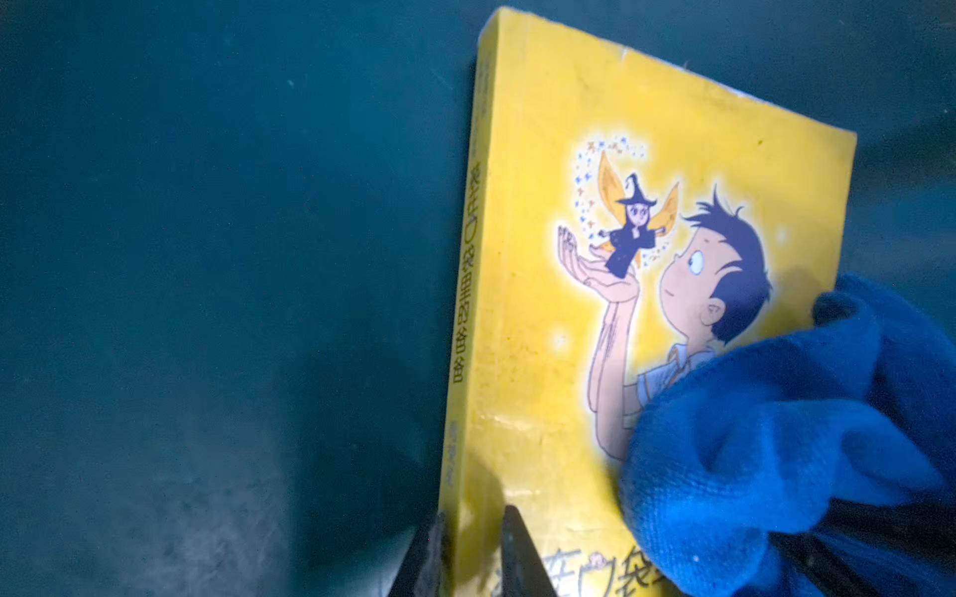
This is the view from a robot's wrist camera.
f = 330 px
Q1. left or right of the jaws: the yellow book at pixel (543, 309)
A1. From what I can see, right.

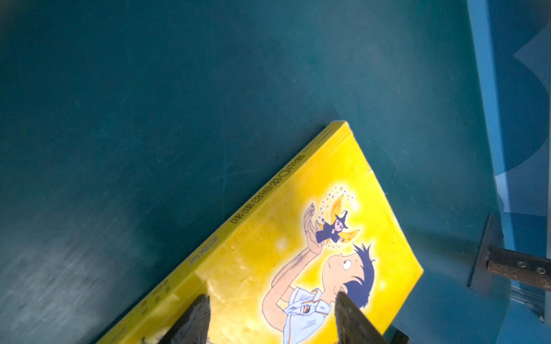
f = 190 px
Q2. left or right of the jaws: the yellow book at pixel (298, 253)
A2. From what I can see, right.

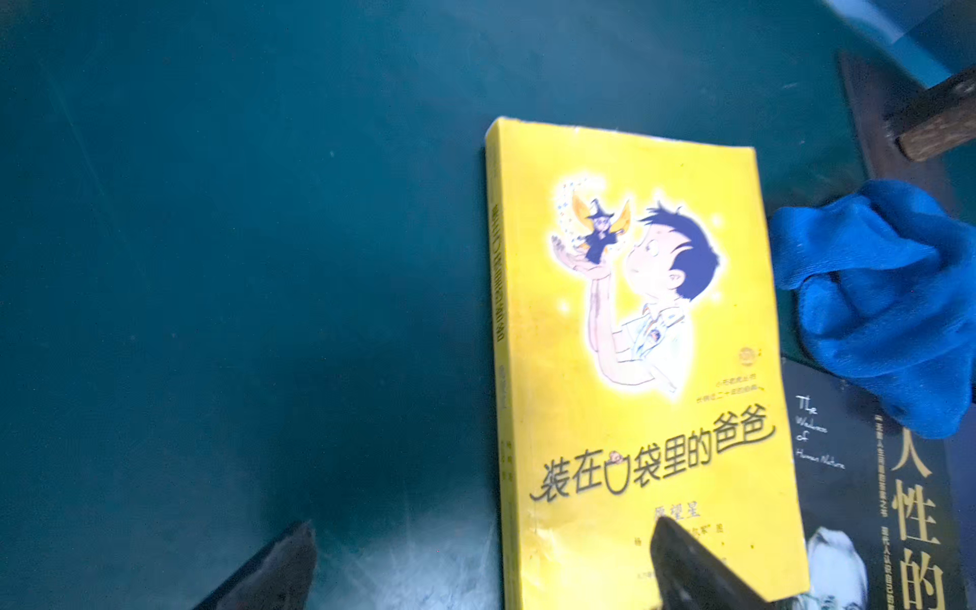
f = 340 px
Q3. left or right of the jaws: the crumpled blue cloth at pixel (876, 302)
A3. From what I can see, right.

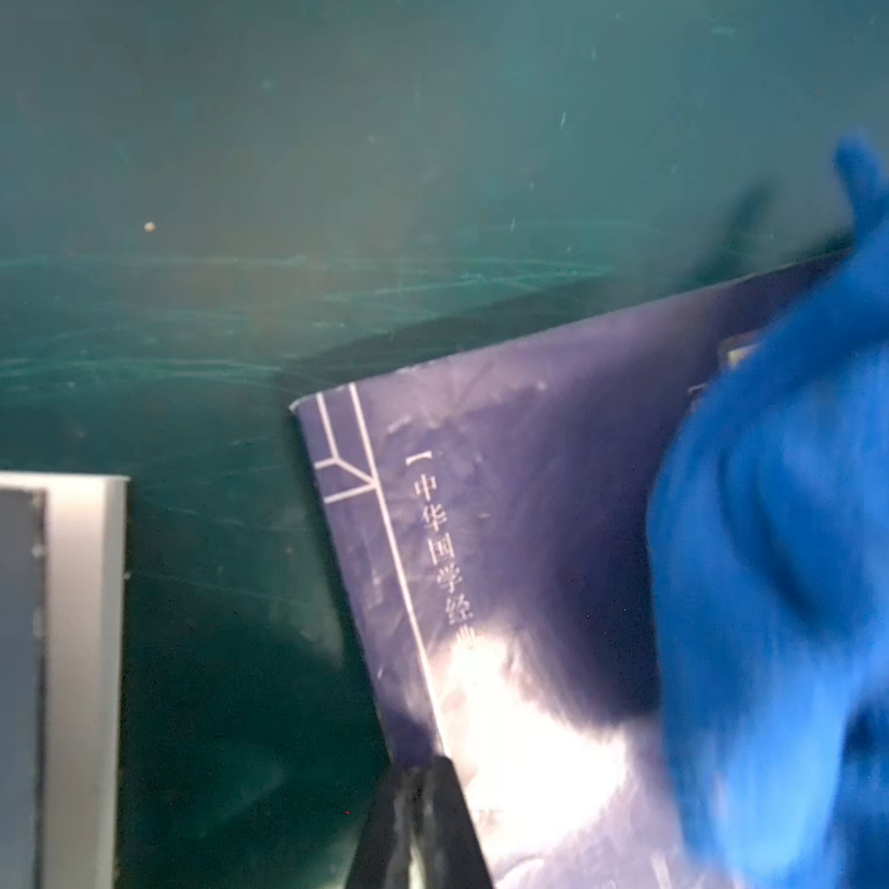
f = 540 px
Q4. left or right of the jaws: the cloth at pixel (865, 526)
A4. From what I can see, right.

